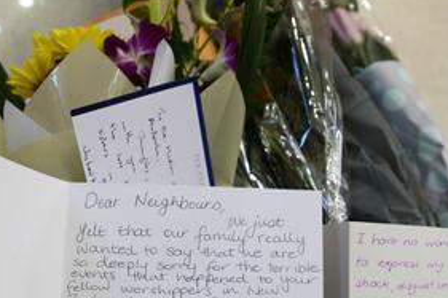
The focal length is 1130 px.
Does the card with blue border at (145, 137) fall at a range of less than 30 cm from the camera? No.
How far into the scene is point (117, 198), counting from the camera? Depth: 68.8 cm.
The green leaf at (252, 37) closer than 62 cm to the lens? No.
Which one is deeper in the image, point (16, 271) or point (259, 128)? Point (259, 128) is farther.
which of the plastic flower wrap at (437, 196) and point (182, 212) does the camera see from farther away Farther: the plastic flower wrap at (437, 196)
